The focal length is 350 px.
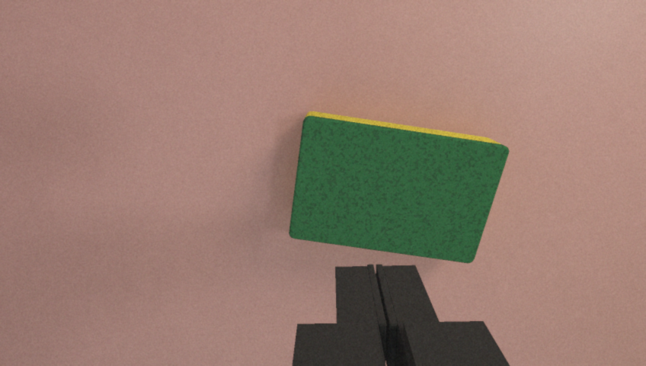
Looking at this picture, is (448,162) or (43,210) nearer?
(448,162)

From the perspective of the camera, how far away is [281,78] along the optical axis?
0.677ft

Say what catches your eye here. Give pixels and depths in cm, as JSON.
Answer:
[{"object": "sponge", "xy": [394, 187], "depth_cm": 19.9}]

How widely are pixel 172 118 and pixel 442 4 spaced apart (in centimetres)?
16.9

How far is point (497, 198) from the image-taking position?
22.7 cm

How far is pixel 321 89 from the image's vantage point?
0.682ft

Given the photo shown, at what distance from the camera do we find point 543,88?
205mm

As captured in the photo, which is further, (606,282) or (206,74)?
(606,282)

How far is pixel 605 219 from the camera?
230mm

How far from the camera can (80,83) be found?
21.0 centimetres

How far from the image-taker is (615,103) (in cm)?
20.6

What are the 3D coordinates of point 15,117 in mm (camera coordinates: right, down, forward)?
(-190, -40, 218)

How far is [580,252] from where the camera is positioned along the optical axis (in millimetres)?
238

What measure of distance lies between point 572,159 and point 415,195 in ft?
0.346

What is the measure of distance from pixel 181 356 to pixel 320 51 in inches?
9.79

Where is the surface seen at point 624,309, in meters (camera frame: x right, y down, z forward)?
(0.216, 0.091, 0.252)

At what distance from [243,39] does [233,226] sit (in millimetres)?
119

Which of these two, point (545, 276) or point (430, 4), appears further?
point (545, 276)
